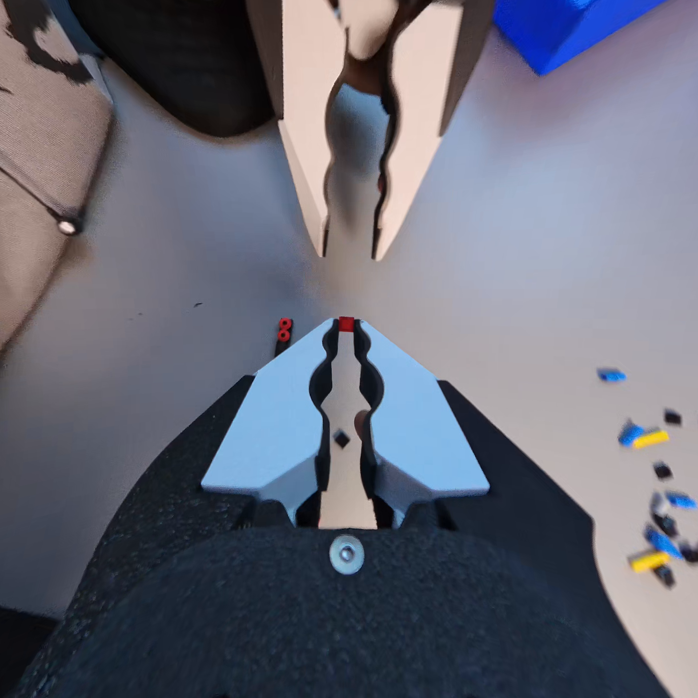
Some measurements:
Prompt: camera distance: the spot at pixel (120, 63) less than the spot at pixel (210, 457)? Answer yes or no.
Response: No

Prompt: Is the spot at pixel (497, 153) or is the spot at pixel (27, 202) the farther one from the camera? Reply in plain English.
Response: The spot at pixel (497, 153) lies farther out.

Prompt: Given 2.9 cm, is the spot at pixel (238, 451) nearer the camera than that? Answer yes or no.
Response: No

